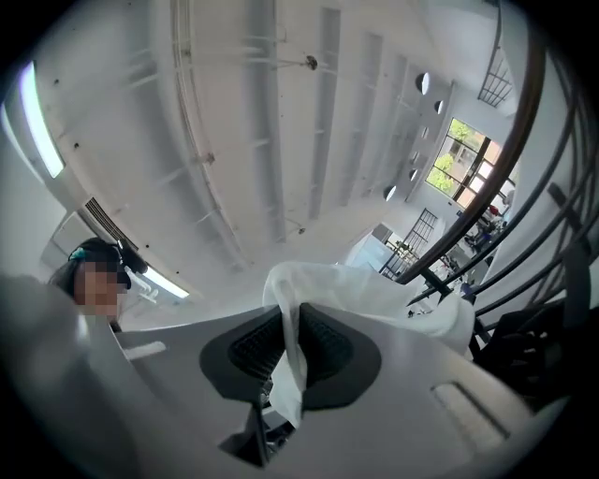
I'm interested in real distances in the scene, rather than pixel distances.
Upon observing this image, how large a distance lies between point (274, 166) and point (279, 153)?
1.046 ft

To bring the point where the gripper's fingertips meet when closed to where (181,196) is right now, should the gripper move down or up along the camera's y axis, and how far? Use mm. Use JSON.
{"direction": "up", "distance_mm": 670}

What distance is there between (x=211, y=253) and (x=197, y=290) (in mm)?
1240

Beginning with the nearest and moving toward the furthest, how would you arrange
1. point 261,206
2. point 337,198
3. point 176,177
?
point 176,177, point 261,206, point 337,198

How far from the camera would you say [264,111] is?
1900mm

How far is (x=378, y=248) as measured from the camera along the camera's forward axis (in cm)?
561.8

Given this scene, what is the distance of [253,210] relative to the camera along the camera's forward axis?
3092mm

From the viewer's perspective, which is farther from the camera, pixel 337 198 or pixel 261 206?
pixel 337 198

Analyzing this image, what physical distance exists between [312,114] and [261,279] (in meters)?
4.261

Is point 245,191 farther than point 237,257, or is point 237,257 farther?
point 237,257

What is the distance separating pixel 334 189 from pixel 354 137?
1754 mm

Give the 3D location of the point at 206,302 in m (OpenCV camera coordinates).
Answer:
(-2.516, 1.868, 3.304)

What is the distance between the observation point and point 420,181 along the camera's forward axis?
4.743 m

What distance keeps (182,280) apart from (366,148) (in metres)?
6.177

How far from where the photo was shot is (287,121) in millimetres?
2287

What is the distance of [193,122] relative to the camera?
1.272 meters

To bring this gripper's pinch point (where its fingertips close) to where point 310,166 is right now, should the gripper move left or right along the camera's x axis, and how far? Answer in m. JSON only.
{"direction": "right", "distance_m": 0.337}

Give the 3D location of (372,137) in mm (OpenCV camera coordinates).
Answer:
(2296, -3025, 3534)

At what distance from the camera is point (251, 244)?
3639 mm

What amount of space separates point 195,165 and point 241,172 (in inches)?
32.98

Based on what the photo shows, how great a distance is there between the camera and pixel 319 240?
4.575m

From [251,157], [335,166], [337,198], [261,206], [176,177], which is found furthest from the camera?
[337,198]

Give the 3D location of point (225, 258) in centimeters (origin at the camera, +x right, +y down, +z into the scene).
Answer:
(-177.8, 57.7, 323.9)

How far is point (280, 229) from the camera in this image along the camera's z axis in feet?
13.478

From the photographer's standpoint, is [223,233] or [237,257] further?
[237,257]

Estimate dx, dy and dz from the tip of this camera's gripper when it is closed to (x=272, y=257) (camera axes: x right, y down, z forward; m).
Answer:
(-0.735, 0.627, 4.101)

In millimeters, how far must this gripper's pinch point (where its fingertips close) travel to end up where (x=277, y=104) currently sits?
2756
